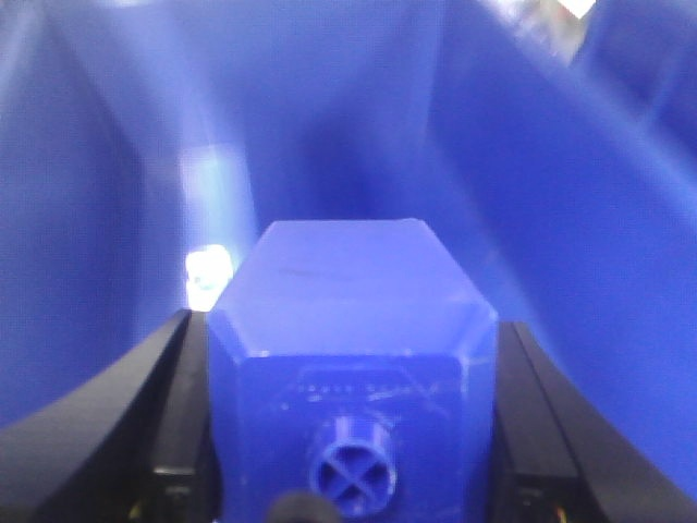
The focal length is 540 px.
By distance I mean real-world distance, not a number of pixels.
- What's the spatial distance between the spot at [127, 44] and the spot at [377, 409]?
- From the spot at [127, 44] to the spot at [377, 409] it is 0.428 meters.
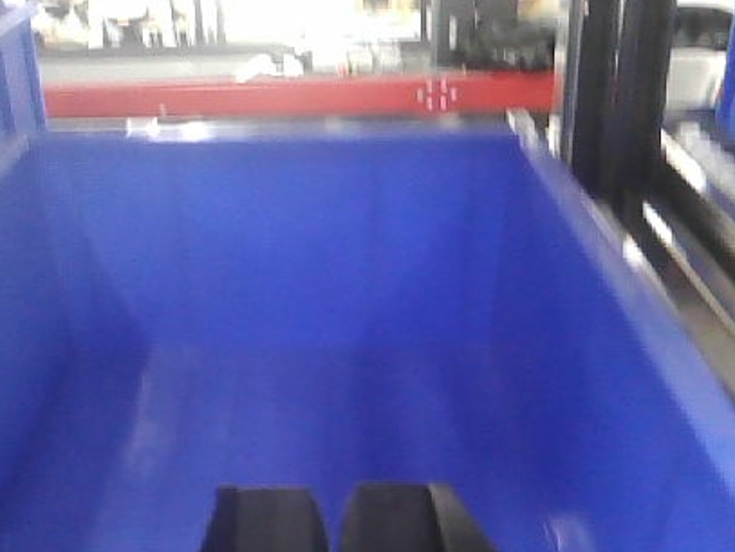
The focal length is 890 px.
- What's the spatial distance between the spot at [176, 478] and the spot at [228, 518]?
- From the spot at [176, 478] to the spot at [228, 518] it is 0.451 meters.
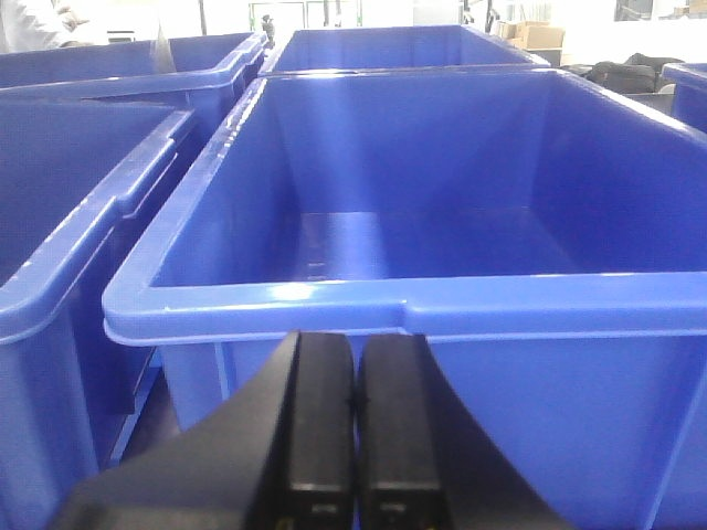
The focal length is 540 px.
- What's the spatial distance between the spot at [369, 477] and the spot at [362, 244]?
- From the spot at [369, 477] to the spot at [362, 244] it is 0.534 meters.
